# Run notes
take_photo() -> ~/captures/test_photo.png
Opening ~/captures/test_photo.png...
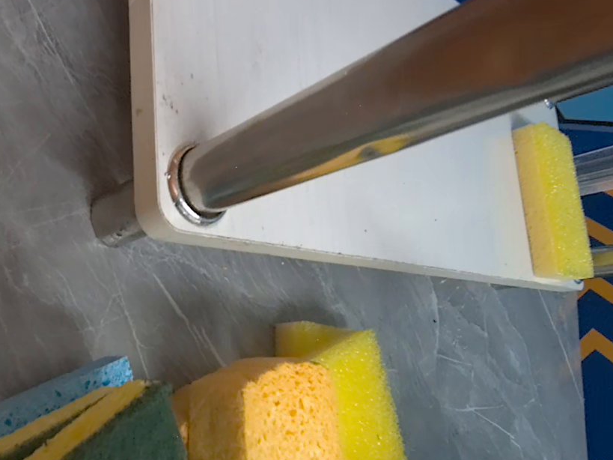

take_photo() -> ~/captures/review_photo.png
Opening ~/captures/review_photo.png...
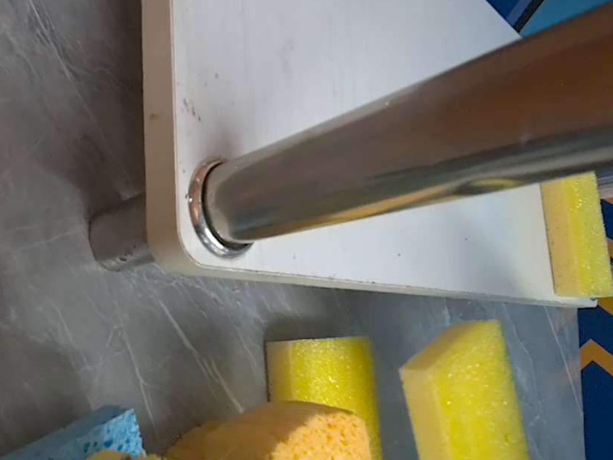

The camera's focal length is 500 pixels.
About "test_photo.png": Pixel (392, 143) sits 5.8 inches from the camera.
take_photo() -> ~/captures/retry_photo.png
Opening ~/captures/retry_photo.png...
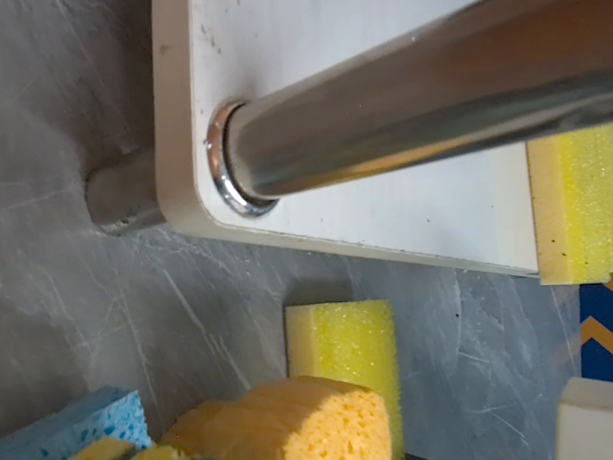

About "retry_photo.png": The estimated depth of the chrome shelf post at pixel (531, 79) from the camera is 4.0 inches.
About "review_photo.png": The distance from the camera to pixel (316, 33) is 9.0 inches.
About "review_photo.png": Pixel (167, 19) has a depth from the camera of 6.2 inches.
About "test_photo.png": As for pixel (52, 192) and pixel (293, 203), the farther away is pixel (293, 203).
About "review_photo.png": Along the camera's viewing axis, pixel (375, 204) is 5.2 inches out.
